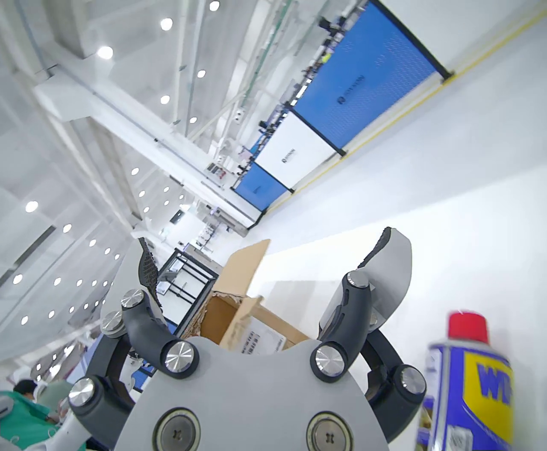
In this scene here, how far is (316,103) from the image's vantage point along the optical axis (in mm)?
2617

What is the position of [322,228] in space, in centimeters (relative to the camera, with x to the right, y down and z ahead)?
(67.1, 8.2, 220.7)

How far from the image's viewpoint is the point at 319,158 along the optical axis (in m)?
3.247

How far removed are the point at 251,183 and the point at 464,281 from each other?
4.431 metres

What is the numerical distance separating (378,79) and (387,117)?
491 millimetres

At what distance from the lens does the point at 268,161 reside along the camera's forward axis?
382.2 centimetres

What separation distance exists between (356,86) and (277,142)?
4.733 ft

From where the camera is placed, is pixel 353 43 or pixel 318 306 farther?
pixel 353 43

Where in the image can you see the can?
(470,384)

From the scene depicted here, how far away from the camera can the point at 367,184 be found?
1900 millimetres

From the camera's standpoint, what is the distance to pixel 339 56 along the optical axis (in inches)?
82.14

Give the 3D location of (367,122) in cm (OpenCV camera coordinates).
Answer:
(136.2, -123.4, 247.5)

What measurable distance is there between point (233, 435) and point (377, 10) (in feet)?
9.029

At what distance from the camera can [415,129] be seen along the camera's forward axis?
1.690 m

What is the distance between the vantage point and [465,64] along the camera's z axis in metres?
1.508

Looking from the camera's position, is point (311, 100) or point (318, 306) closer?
point (318, 306)

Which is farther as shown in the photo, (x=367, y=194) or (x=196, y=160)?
(x=196, y=160)

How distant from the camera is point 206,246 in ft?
19.626
